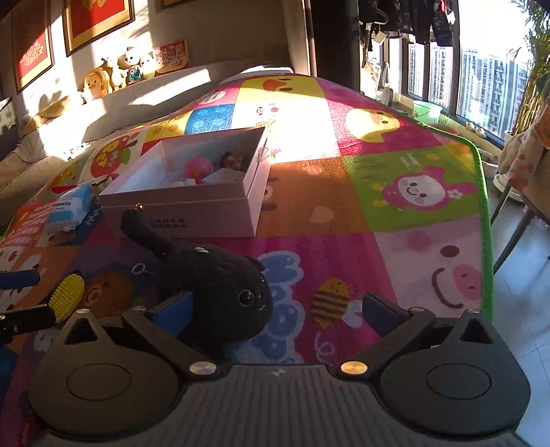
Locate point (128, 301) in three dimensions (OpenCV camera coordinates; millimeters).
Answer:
(-150, 69, 218)

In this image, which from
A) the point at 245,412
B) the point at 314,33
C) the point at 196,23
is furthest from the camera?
the point at 196,23

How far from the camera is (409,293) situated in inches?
7.84

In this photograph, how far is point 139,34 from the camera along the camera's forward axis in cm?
114.0

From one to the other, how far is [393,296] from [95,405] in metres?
0.216

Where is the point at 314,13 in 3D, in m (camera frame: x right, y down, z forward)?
(0.159, -0.968, 0.816)

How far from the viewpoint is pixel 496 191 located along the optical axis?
4.259 ft

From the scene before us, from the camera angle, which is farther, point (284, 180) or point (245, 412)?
point (284, 180)

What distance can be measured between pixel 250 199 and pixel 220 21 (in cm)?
157.3

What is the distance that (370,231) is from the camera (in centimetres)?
26.9

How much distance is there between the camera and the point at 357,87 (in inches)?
46.84

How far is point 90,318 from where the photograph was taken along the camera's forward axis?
6.8cm

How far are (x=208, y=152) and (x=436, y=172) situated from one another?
366mm

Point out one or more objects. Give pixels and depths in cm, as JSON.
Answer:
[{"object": "patchwork cartoon play mat", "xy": [344, 206], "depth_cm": 30.9}]

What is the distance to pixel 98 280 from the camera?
0.791ft

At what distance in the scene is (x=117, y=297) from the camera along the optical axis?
22.1 centimetres

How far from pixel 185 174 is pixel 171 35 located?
151.7cm

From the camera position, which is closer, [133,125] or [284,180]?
[284,180]
